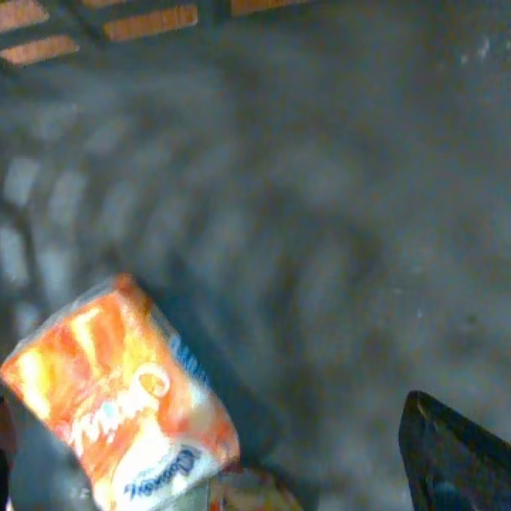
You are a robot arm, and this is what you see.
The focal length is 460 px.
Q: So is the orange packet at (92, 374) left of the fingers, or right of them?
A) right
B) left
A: B
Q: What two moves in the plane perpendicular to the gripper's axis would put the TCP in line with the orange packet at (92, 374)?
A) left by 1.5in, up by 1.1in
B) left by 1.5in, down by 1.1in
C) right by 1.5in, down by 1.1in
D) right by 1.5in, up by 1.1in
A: B
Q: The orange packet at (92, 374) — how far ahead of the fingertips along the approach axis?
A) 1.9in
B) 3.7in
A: A
